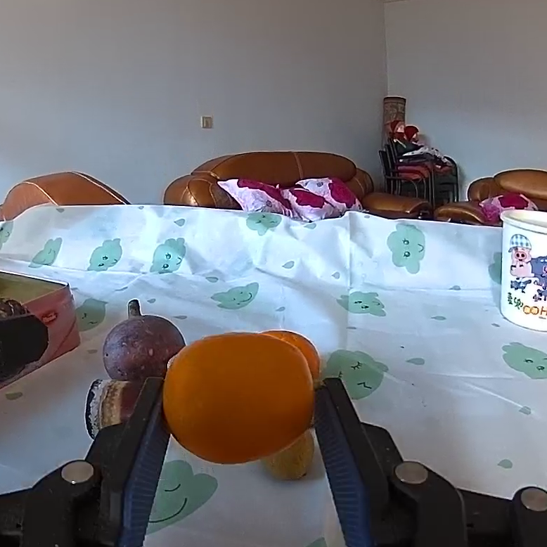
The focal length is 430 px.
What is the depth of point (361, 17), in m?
3.99
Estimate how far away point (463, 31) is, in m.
3.60
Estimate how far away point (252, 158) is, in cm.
319.7
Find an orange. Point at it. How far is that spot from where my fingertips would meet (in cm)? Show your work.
Where the fingertips would meet: pixel (244, 397), depth ≈ 12.9 cm
Orange: pixel (236, 391), depth ≈ 9.9 cm
Ahead = object depth − fingertip depth = 9.9 − 12.9 = -3.0 cm
Right of the fingertips ≈ -0.2 cm
Down from the fingertips ≈ -1.0 cm
Distance = √(ahead² + right² + down²) = √((-3.0)² + (-0.2)² + (-1.0)²) = 3.2 cm
